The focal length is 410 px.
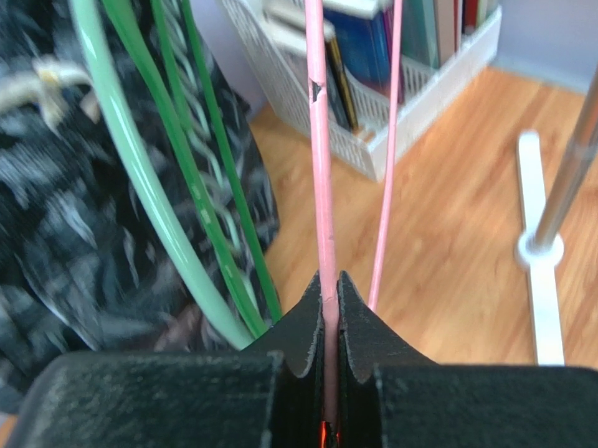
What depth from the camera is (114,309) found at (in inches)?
12.37

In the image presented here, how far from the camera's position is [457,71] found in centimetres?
62.3

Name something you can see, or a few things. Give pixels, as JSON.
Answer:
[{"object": "hanger", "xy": [318, 168]}]

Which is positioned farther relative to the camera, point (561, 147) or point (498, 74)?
point (498, 74)

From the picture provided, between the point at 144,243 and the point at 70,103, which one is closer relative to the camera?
the point at 70,103

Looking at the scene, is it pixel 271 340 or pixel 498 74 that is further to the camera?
pixel 498 74

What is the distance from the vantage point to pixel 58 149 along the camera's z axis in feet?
0.99

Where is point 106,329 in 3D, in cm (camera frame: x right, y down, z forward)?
(-13.8, 7.6, 30.2)

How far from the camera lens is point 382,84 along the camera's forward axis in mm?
621

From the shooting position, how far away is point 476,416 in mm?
29

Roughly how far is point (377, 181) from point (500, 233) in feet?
0.68

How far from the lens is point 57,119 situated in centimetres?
30.6

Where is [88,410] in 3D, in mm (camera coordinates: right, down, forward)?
(-16, 14, 32)

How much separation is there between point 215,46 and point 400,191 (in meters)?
0.38

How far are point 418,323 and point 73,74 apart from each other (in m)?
0.47

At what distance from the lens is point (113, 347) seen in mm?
300

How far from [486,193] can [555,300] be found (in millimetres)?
185

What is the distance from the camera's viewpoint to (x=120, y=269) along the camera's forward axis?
326mm
